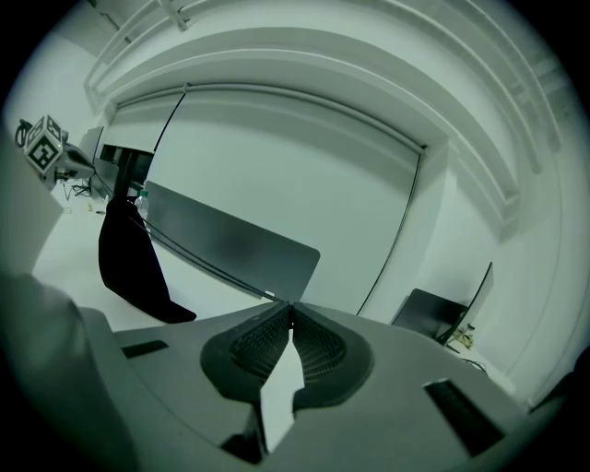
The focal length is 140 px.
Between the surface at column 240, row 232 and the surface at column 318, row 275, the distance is 46.2 cm.
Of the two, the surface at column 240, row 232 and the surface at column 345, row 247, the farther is the surface at column 345, row 247.
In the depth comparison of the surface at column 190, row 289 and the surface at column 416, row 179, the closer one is the surface at column 190, row 289.
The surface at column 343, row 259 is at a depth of 69.1 cm.
